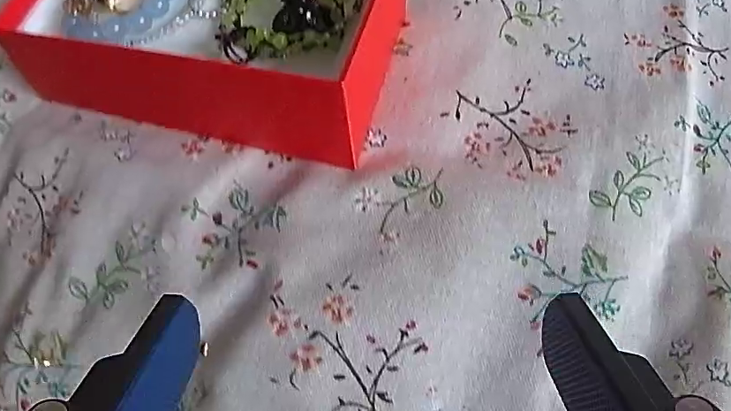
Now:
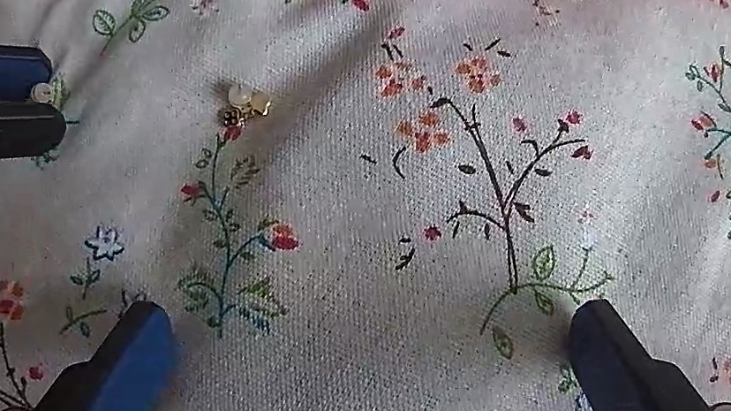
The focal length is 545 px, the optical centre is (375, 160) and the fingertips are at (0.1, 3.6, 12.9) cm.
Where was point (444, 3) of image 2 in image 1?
[310, 252]
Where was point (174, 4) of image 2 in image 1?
[129, 279]
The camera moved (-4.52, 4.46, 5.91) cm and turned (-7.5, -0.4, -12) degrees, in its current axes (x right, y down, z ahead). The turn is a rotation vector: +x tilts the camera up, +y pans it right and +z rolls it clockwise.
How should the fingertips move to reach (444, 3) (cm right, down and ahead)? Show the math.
Same point in image 1: (310, 252)
Lens distortion: small
Corrected for the turn = (310, 252) rotated by (7.5, 0.4, 12) degrees = (304, 165)
Shift in y = 165 - 3 = 162 px
Pixels from centre = 165 - 160 = 5 px
Depth = (focal length * move down - pixels from centre * move ahead) / shift = (545 * 4.46 - 5 * 5.91) / 162 = (2430.7 - 29.55) / 162 = 2401.15 / 162 = 14.8 cm
Right of the camera = (x - centre x) * depth / focal length = (444 - 375) * 14.8 / 545 = 1.9 cm
Down from the camera = (y - centre y) * depth / focal length = (3 - 160) * 14.8 / 545 = -4.3 cm
From the fingertips = (right, down, depth) - fingertips = (1.9, -4.3, 14.8) - (0.1, 3.6, 12.9) = (1.8, -7.9, 1.9) cm
Between the fingers? no
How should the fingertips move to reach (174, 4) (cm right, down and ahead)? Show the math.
Same point in image 1: (129, 279)
Lens distortion: too large to triangulate
Depth by eye ~ 14.5 cm
Right of the camera ~ -5.8 cm
Down from the camera ~ -4.5 cm
From the fingertips = (right, down, depth) - fingertips = (-5.8, -4.5, 14.5) - (0.1, 3.6, 12.9) = (-5.9, -8.1, 1.6) cm
Between the fingers? no
